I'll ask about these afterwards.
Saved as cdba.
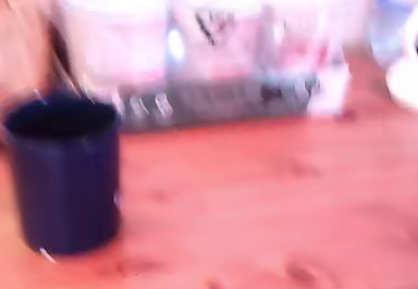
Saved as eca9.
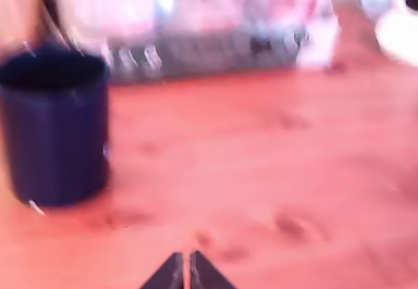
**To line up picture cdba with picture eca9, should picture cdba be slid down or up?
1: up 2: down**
1: up

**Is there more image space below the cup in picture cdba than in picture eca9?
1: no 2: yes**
1: no

